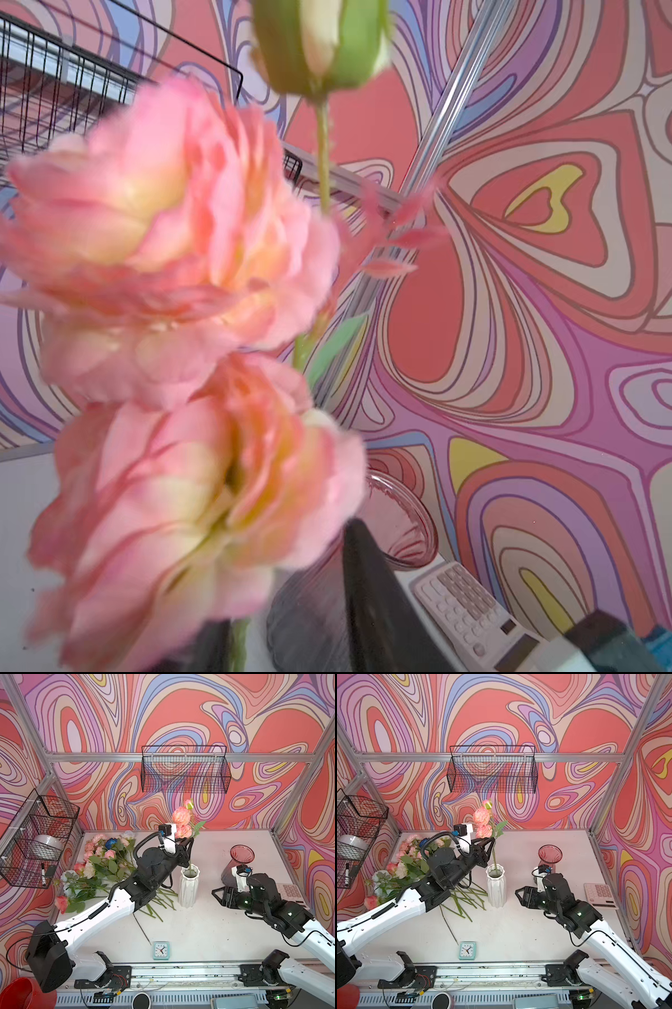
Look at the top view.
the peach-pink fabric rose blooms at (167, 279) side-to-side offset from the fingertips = Left: 0.022m.
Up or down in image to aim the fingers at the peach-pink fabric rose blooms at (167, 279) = Up.
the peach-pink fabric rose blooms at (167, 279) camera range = 0.069m.
